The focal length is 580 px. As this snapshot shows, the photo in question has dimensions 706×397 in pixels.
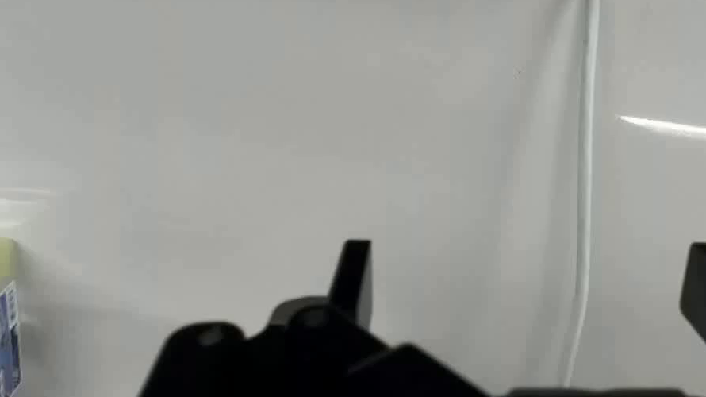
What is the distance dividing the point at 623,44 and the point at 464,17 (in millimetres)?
116

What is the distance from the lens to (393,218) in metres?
0.434

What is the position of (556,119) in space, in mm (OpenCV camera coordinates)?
(148, -57, 409)

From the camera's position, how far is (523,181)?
0.423m

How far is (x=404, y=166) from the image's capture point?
1.381 feet

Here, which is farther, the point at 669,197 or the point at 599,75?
the point at 669,197

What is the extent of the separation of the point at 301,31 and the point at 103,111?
0.479ft

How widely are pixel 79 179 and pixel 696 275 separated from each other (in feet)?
1.319

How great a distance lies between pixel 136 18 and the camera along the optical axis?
396 millimetres

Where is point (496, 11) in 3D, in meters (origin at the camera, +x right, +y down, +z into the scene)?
(0.098, -0.128, 0.388)

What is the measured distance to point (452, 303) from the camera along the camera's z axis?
1.499ft

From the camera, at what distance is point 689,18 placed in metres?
0.387

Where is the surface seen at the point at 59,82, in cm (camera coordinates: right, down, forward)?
(-19.4, -7.8, 41.1)

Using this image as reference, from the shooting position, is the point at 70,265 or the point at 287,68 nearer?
the point at 287,68

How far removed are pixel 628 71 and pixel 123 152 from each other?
0.362 m

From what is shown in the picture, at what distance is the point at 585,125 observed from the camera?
40.6cm

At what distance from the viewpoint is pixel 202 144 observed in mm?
421

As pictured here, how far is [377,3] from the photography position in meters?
0.387

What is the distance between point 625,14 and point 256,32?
0.254m

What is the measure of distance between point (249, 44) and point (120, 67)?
0.087 meters
